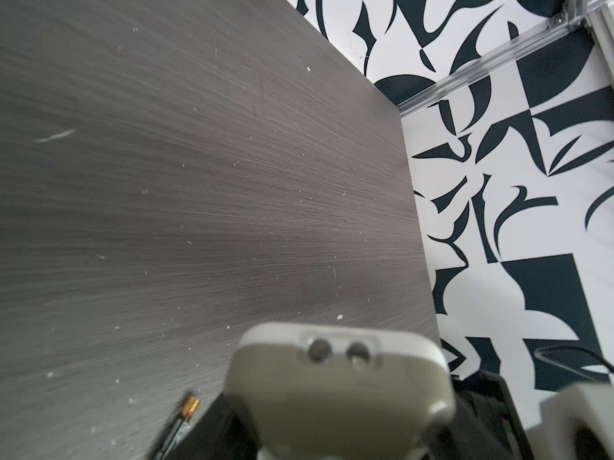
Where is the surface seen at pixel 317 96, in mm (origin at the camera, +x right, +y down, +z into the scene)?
(21, -219, 443)

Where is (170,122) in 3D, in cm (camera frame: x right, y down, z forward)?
(-12.9, -9.7, 25.8)

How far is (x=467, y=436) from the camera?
0.06 m

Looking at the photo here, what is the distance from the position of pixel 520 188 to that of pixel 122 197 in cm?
74.2

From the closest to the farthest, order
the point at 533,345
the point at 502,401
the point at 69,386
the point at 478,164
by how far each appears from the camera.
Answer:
the point at 502,401
the point at 69,386
the point at 533,345
the point at 478,164

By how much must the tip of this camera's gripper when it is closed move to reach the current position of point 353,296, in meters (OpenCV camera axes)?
(0.067, 0.050, 0.311)

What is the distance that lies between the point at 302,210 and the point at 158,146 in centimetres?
17.9

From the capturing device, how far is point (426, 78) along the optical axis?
67.0cm

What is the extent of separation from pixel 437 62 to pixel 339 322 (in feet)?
2.16

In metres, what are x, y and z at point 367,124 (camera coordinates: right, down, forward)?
(0.139, -0.224, 0.561)

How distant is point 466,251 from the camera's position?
637 millimetres

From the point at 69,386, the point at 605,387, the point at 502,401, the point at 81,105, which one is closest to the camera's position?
the point at 605,387

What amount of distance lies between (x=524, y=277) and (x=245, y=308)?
2.056 feet

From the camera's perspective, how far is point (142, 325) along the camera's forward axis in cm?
21.6

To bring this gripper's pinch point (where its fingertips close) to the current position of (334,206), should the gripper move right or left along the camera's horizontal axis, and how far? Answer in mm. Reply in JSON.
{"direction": "right", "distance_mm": 39}

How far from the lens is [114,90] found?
9.11 inches

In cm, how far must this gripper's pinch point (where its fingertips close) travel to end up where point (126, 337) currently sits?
18.1

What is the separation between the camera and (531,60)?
556 mm

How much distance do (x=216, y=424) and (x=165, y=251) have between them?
0.639 ft

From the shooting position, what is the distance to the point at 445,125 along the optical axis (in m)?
0.69

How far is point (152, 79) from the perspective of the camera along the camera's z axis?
25.4 cm

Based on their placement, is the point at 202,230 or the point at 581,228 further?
the point at 581,228

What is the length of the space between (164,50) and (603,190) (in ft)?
2.55

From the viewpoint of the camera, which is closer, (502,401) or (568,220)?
(502,401)

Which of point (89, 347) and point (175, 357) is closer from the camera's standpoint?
point (89, 347)

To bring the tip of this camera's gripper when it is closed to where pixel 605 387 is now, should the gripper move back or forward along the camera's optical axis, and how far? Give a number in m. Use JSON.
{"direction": "back", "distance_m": 0.029}

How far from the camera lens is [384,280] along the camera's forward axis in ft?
1.58
